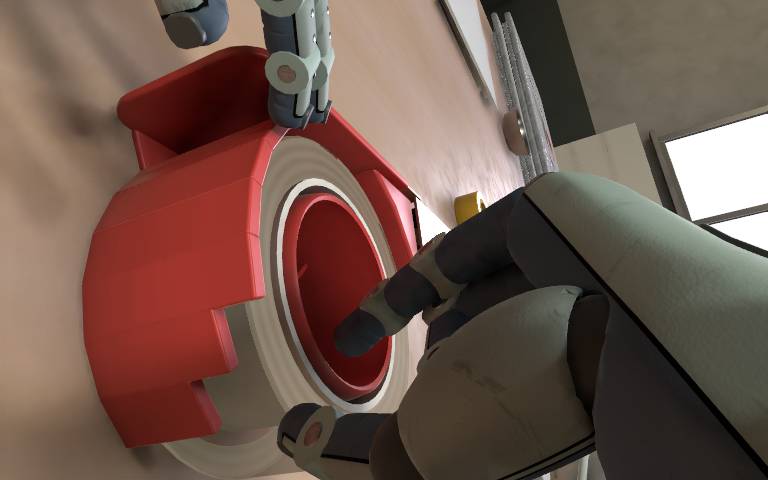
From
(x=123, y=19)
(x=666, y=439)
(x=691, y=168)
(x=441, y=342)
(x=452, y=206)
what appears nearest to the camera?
(x=666, y=439)

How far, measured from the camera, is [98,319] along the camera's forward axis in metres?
0.153

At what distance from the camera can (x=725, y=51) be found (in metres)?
3.588

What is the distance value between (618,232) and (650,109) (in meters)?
4.066

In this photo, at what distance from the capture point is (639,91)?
3747mm

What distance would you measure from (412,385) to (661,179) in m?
3.836

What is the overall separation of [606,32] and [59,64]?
14.499 ft

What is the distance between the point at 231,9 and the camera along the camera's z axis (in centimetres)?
27.3

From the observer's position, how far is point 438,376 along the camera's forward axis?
88mm

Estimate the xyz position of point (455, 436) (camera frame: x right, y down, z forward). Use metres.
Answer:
(0.011, 0.029, 0.084)

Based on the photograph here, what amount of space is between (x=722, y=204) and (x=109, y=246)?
3757 millimetres

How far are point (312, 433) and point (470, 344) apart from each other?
0.173 ft

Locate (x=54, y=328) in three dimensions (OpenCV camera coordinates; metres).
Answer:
(-0.087, 0.023, 0.147)

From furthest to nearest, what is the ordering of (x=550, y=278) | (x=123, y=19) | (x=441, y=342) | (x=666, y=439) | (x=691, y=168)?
1. (x=691, y=168)
2. (x=123, y=19)
3. (x=441, y=342)
4. (x=550, y=278)
5. (x=666, y=439)

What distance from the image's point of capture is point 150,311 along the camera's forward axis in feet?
0.477

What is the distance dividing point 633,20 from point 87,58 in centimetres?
444.3

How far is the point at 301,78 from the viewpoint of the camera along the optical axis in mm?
145

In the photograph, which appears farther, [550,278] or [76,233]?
[76,233]

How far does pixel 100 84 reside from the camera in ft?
0.602

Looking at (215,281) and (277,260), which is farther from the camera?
(277,260)

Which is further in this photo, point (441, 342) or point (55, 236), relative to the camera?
point (55, 236)

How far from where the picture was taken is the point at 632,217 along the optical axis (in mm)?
88

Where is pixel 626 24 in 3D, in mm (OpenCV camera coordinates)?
(1711, -1520, 3951)
